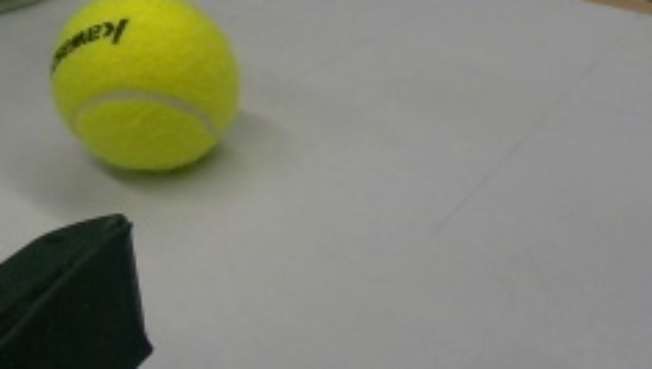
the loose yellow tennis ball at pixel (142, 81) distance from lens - 21 centimeters
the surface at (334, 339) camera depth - 17 centimeters
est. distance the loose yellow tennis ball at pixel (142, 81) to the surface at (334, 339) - 11 centimeters
